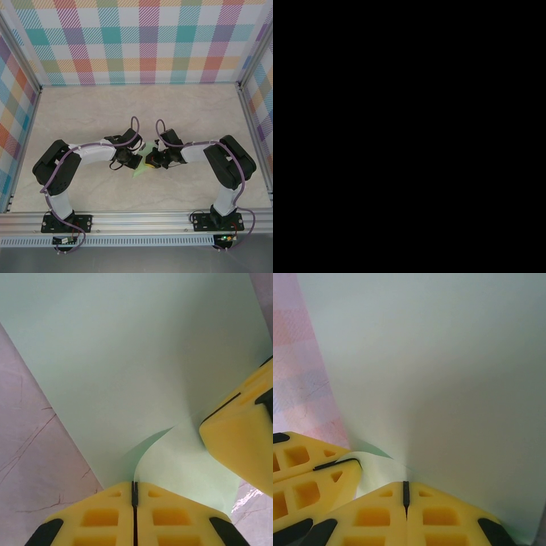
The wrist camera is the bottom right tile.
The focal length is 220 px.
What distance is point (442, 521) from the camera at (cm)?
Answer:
7 cm or so.
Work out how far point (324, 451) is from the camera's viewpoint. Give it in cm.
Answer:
11 cm, roughly.
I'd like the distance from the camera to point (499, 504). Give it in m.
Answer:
Its depth is about 0.06 m.
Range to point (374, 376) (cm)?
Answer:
That's 8 cm.
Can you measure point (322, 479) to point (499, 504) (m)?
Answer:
Roughly 0.08 m in a straight line.
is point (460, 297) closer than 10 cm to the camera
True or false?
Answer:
True.
